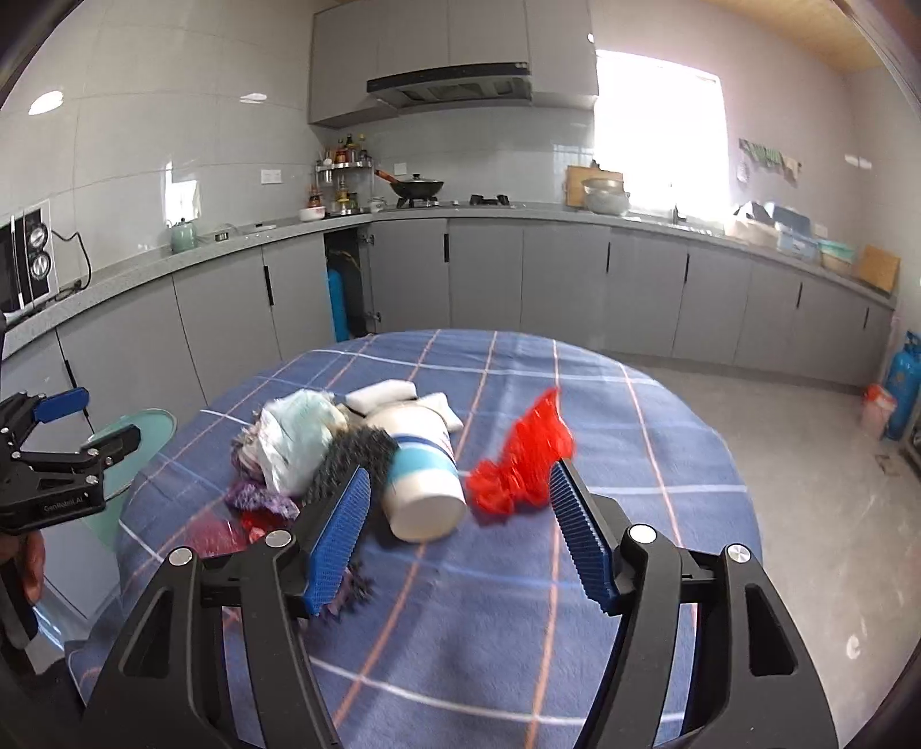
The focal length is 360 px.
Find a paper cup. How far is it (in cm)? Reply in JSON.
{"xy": [423, 503], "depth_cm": 20.3}
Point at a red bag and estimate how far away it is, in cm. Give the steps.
Position in the image: (539, 438)
Edge pixels: (487, 511), (565, 425)
Span in the image = √((565 − 487)² + (511 − 425)²) = 116 px
Actual span ≈ 8.0 cm
Depth = focal length × actual span ÷ span in the image = 360 × 8.0 ÷ 116 = 24.8 cm
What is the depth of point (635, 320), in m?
1.641
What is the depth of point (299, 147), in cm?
173.5
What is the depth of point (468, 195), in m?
2.064
